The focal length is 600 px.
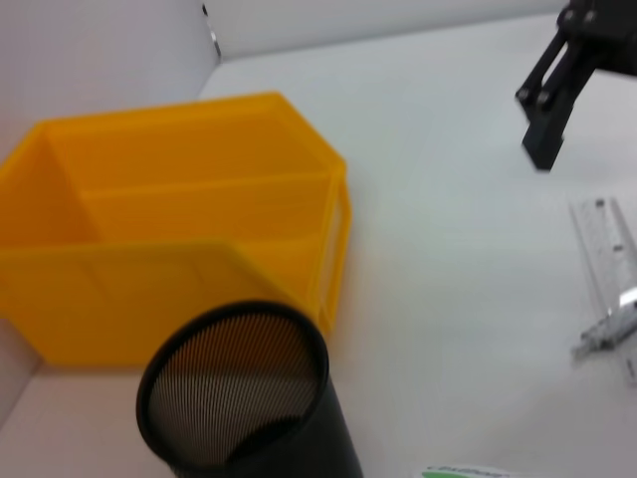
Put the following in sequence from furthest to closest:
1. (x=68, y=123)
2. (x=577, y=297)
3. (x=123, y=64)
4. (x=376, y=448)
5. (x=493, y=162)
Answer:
(x=123, y=64) > (x=493, y=162) > (x=68, y=123) > (x=577, y=297) > (x=376, y=448)

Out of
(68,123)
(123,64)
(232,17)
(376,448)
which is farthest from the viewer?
(232,17)

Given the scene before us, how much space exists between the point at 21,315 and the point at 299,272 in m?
0.182

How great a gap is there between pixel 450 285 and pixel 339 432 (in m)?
0.162

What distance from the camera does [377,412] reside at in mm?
344

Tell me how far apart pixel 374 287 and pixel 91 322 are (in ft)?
0.601

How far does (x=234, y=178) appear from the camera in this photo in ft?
1.417

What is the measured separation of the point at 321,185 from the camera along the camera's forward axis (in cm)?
42.0

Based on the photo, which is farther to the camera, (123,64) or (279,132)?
(123,64)

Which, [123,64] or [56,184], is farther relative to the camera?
[123,64]

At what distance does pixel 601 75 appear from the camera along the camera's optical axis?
0.535m

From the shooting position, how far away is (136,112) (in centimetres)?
41.5

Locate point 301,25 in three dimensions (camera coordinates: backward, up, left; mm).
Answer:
(-703, 249, 12)

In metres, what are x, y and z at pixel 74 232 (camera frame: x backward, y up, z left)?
(-0.454, 0.007, 0.176)

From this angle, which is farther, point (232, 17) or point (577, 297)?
point (232, 17)

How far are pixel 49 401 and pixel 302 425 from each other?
0.800 feet

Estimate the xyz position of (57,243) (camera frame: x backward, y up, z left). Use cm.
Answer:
(-43.5, -0.1, 18.1)

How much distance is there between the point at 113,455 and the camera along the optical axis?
0.362 metres

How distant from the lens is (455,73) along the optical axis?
0.594 meters

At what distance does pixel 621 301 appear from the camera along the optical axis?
1.183ft

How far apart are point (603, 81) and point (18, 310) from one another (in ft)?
1.615

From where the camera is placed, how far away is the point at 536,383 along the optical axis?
1.100 ft

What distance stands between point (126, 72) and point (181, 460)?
0.418m
